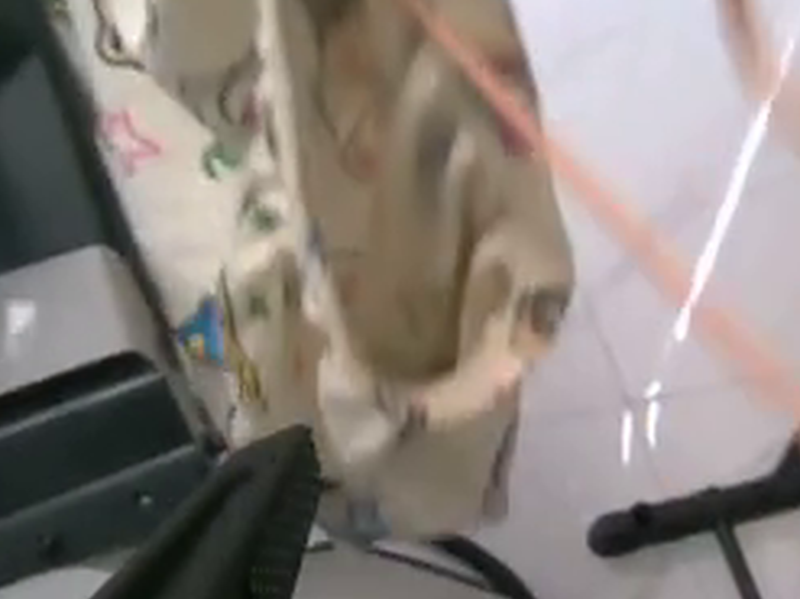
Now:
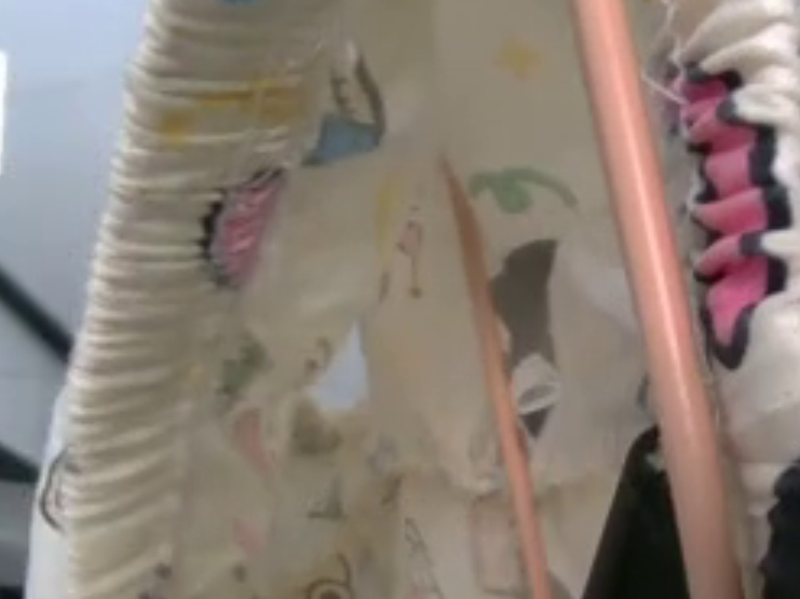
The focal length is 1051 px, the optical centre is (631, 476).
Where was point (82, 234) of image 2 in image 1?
hidden
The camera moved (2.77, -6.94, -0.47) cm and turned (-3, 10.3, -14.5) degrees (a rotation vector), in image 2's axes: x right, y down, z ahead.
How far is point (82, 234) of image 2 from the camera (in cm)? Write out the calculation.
Same point in image 1: hidden, so can't triangulate
Estimated depth ≈ 105.4 cm
